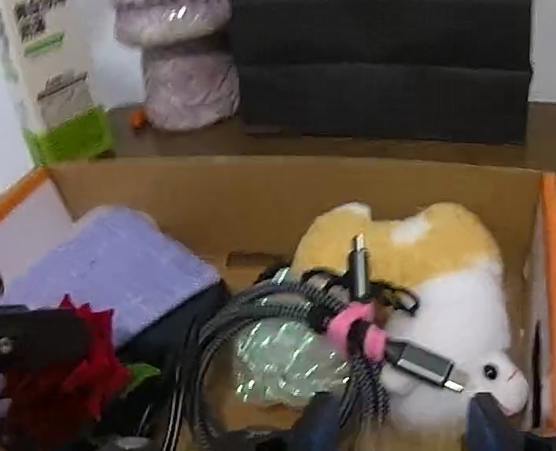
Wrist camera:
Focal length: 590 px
| purple cloth visible | 1. |
| can see the red rose | 1. |
| viewer distance to the spot at pixel 272,344 | 23.9 centimetres. |
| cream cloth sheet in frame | 0. |
| depth at the spot at pixel 355,223 | 28.5 centimetres. |
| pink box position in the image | Not in this picture. |
| the open cardboard box at 553,250 distance to camera | 21.5 centimetres. |
